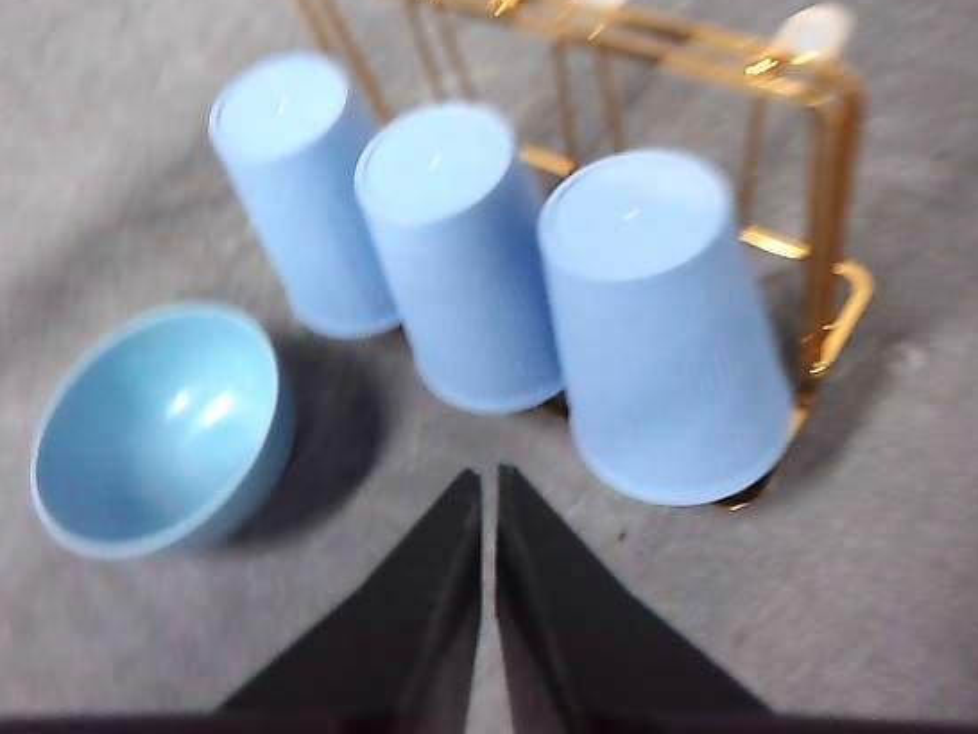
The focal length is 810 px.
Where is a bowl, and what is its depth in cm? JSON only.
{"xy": [158, 432], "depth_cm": 40.4}
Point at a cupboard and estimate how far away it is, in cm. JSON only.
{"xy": [830, 197], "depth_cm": 24.2}
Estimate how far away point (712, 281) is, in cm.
23.0
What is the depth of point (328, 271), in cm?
33.9
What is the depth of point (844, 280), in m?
0.367
